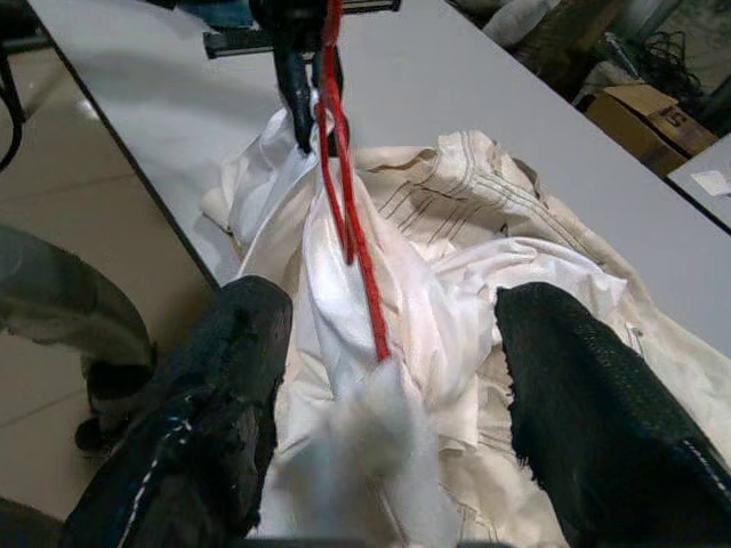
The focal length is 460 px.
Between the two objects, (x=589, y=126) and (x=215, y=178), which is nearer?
(x=215, y=178)

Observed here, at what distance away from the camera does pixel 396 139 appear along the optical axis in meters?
0.56

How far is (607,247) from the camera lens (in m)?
0.40

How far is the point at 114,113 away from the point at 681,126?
1.52m

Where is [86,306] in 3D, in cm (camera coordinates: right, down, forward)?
(-30.7, 3.9, 50.8)

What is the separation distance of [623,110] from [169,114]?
4.279 feet

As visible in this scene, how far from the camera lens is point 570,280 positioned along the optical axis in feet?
1.09

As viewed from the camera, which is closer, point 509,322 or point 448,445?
point 509,322

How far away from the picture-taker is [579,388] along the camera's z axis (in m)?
0.07

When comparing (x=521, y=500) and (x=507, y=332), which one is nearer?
(x=507, y=332)

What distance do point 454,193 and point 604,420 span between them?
343 mm

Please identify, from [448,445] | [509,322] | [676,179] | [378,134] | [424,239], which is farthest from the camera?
[676,179]

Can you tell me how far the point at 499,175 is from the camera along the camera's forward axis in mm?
410

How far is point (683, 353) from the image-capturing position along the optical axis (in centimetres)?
45.1

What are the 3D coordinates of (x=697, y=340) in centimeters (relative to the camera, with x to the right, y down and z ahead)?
(33.4, 7.0, 46.1)

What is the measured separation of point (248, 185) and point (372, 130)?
0.26m

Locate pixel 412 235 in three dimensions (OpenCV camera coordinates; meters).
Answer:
(0.044, -0.032, 0.424)

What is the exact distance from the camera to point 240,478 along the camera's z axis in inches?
2.55

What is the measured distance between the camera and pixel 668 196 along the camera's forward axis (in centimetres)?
72.3

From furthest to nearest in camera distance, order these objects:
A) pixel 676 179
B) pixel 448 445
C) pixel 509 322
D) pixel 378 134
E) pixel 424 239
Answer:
pixel 676 179
pixel 378 134
pixel 424 239
pixel 448 445
pixel 509 322

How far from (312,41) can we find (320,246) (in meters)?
0.13

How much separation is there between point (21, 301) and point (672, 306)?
69.8cm

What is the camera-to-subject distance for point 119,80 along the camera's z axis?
18.47 inches
